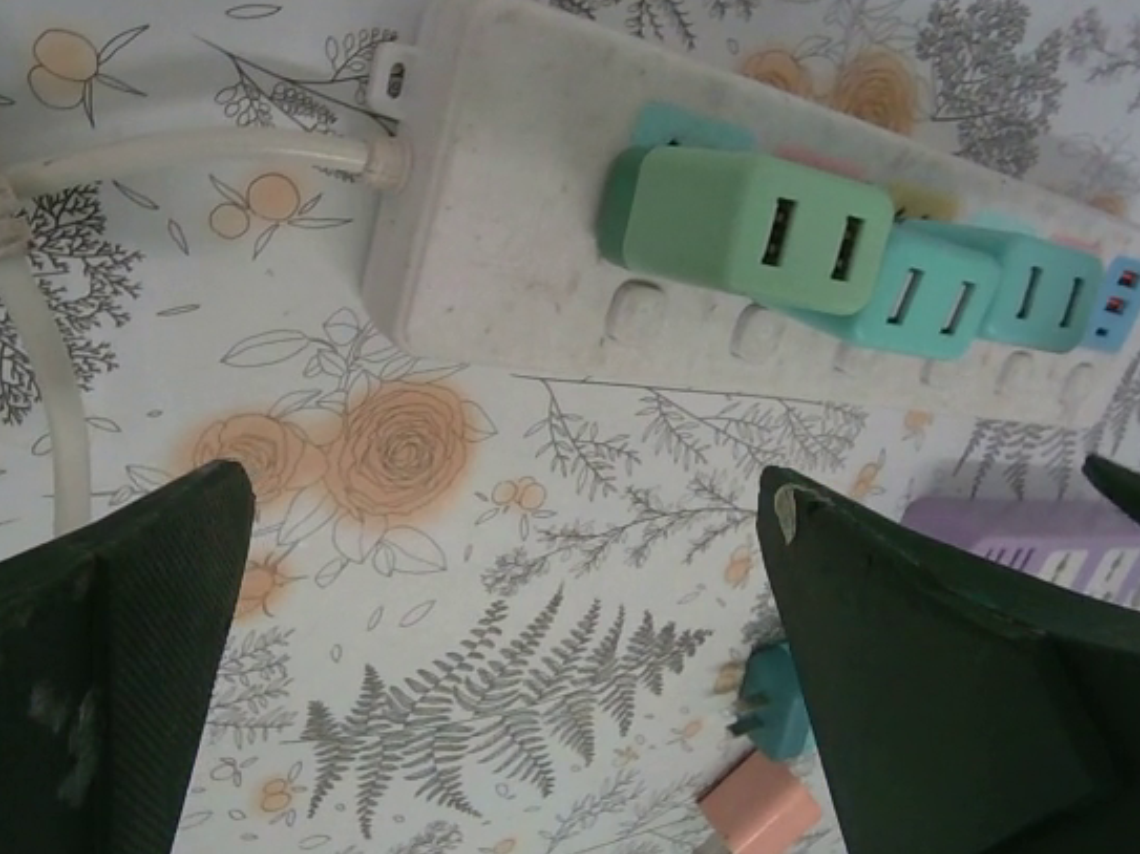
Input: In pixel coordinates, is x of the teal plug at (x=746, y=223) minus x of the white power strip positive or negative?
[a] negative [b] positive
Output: b
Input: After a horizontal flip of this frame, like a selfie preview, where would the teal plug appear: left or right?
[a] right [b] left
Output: b
